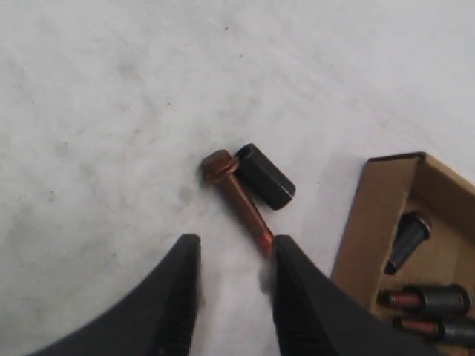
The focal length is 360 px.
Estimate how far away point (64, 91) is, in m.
0.158
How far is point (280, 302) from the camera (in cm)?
10.3
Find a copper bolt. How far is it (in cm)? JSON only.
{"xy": [236, 194], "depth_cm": 17.8}
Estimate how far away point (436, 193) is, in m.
0.231
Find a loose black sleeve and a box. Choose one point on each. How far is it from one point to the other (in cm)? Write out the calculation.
Loose black sleeve: at (265, 176), depth ≈ 18.2 cm
Box: at (375, 215), depth ≈ 20.5 cm
Offset across the image ≈ 6.7 cm
Depth offset = 20.5 − 18.2 = 2.3 cm
Straight-line distance = √(offset across the image² + depth offset²) = √(6.7² + 2.3²) = 7.1 cm
